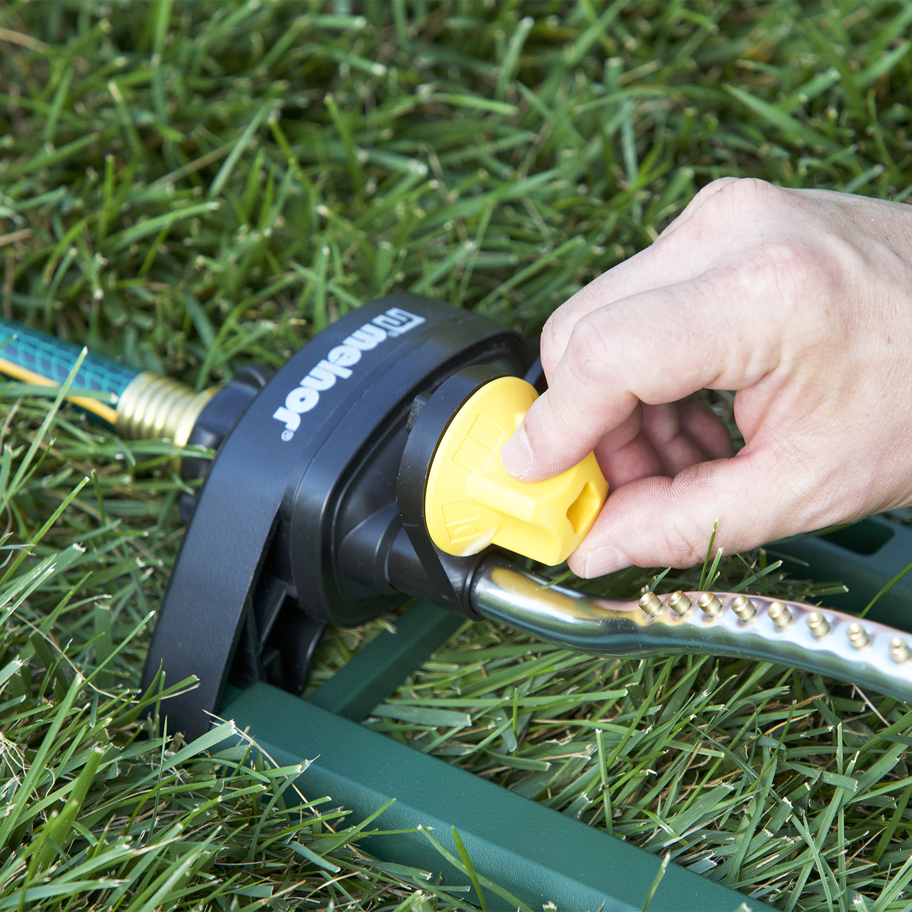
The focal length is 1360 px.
**What margin of depth does pixel 889,69 have over the black sprinkler housing at 322,498? I need it in inches. Reply in plain English.**
My estimate is 6.7 inches.

**what is distance between the black sprinkler housing at 322,498 and the yellow adjustment knob at 499,495
I need it in inches. Reply in plain English.**
Approximately 2.2 inches.

**Which sits further from the lens, pixel 870,577 or pixel 742,605? Reply in plain English.**
My answer is pixel 870,577.

